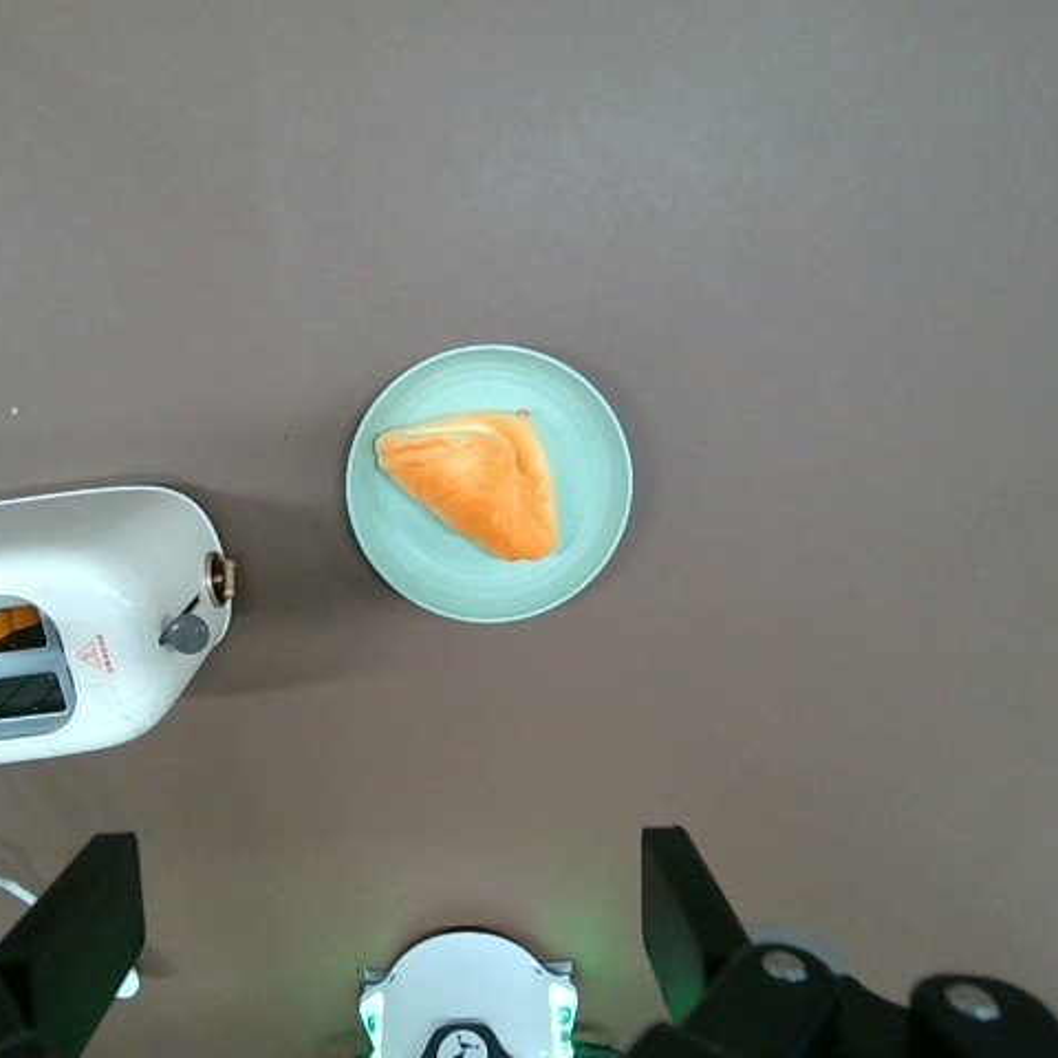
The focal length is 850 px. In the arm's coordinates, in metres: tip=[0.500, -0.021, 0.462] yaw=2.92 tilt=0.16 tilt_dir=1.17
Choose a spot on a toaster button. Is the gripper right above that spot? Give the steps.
Toaster button: at (184, 631)
Where the gripper would land: (458, 424)
Error right in the picture ≈ -0.159 m
Error up in the picture ≈ -0.098 m
Picture right, in the arm's axes = (cos(yaw), sin(yaw)) = (cos(2.92), sin(2.92)) = (-0.976, 0.220)
Picture up, in the arm's axes = (-sin(yaw), cos(yaw)) = (-0.220, -0.976)
Move = error right × picture right + error up × picture up = -0.159 × (-0.976, 0.220) + (-0.098) × (-0.220, -0.976) = (0.177, 0.061) m
Target = tip + move = (0.500, -0.021) + (0.177, 0.061) = (0.677, 0.040) m
Distance to move = √(0.177² + 0.061²) = 0.187 m
Lined up (within 0.02 m)? 0.187 ≥ 0.02, so no
